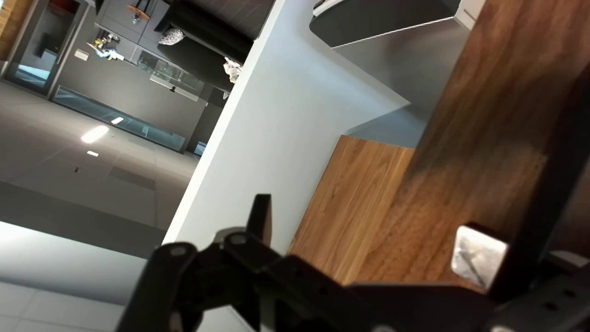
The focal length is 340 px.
pixel (210, 63) z-depth: 4.95 m
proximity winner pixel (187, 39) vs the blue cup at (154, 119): no blue cup in this image
pixel (67, 55)–pixel (85, 35) distance: 0.44 m
pixel of the lighter wood panel: (355, 198)
